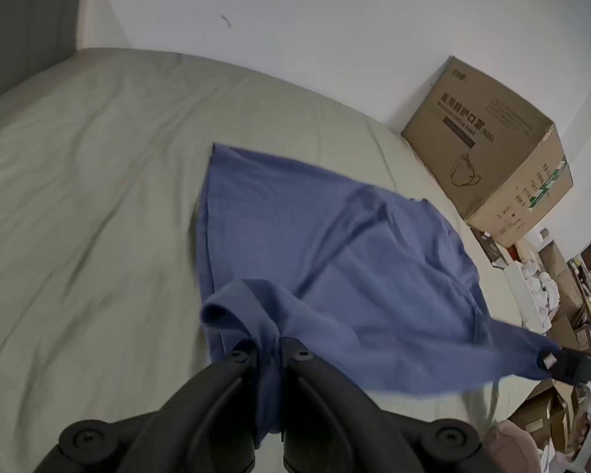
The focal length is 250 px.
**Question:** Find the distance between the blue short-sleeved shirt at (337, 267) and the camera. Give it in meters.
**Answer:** 0.305

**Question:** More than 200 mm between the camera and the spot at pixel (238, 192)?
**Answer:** Yes

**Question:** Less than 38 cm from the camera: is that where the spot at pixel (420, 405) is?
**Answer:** Yes

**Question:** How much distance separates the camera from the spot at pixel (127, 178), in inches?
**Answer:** 10.4

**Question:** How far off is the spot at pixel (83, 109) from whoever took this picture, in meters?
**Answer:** 0.308

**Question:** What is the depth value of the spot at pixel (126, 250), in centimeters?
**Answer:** 21.2

